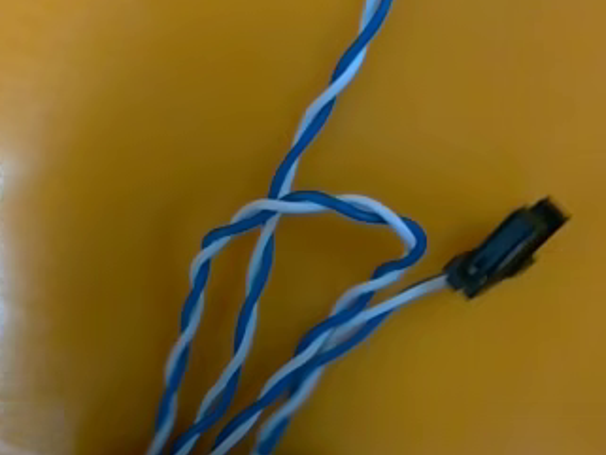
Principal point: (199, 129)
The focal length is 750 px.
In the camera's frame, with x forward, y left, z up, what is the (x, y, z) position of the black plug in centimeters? (7.6, -3.2, -1.2)
